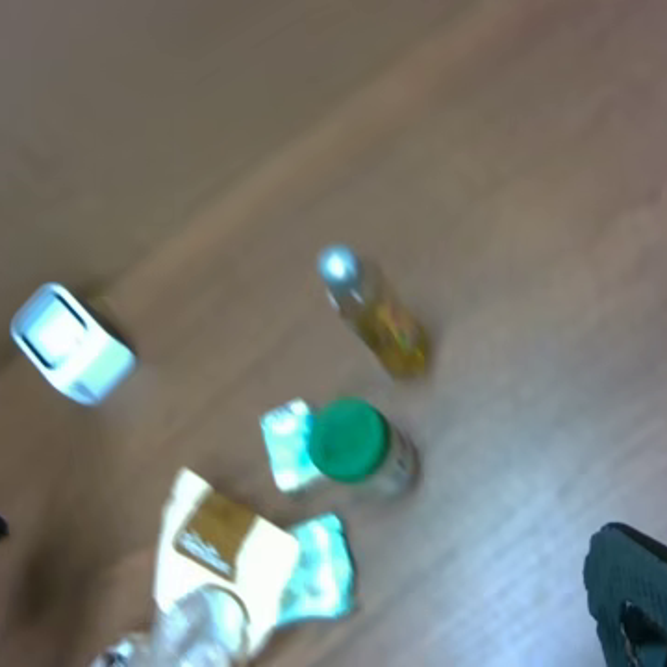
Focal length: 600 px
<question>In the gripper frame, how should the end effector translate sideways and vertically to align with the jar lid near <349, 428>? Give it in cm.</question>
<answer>right: 3.6, then down: 19.8</answer>
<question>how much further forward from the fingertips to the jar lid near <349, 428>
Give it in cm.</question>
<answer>33.1</answer>
